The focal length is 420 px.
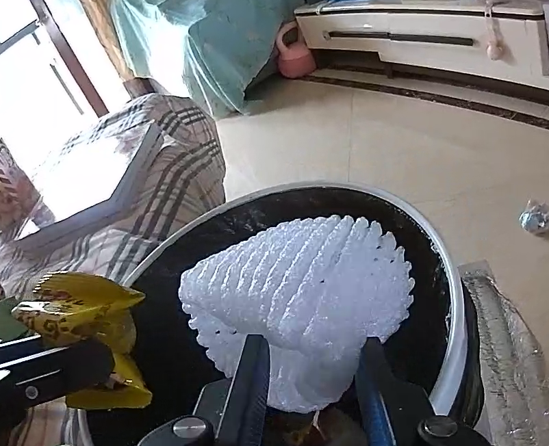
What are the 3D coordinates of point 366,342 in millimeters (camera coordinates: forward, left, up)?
(107, -24, -32)

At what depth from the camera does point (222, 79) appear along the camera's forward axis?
1736 millimetres

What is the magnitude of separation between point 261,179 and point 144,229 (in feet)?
3.29

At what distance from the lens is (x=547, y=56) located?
914 mm

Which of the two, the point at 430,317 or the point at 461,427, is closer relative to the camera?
the point at 461,427

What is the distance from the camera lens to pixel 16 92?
3267mm

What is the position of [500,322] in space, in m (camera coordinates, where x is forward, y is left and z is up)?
(0.432, -0.263, -0.116)

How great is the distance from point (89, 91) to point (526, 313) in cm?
270.0

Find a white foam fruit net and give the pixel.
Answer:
(304,297)

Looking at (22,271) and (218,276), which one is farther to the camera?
(22,271)

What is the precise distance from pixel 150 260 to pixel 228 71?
1.63m

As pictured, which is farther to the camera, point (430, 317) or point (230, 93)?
point (230, 93)

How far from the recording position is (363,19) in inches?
55.78

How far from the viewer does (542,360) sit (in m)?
0.38

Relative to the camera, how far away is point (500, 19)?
0.95 meters

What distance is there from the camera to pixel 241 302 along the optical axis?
0.401 ft

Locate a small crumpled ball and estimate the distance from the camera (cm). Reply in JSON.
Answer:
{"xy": [538, 218], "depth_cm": 72.0}

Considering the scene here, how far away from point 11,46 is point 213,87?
2.79 m

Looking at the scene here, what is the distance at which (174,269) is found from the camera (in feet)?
0.86
